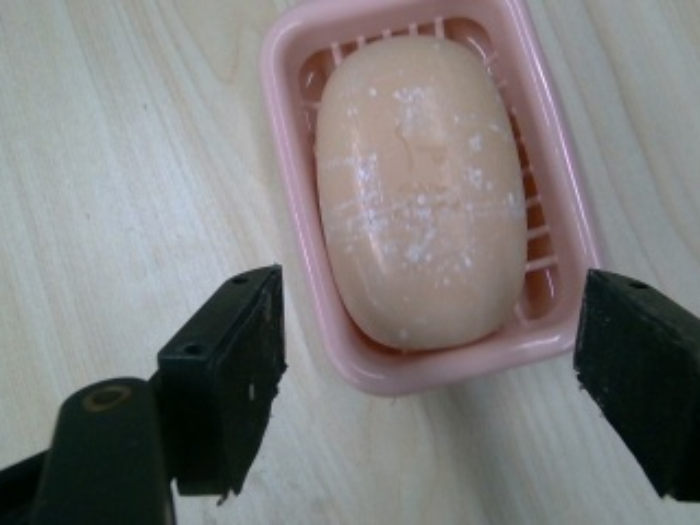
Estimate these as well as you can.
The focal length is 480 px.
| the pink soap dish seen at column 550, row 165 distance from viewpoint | 14 cm. |
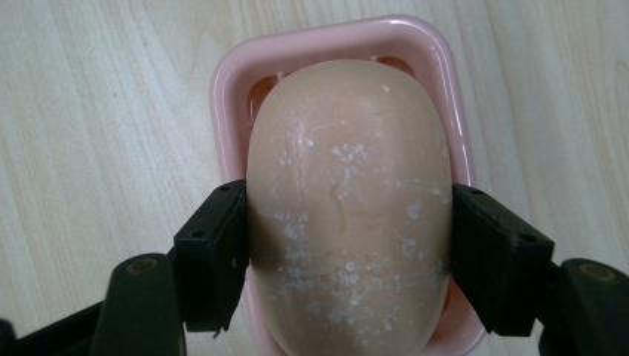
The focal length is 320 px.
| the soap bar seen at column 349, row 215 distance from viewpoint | 7 cm. |
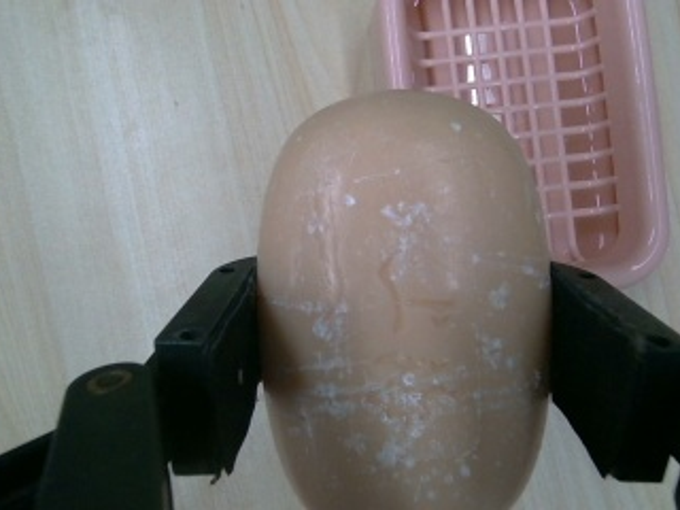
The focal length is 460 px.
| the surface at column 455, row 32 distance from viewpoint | 17 cm. |
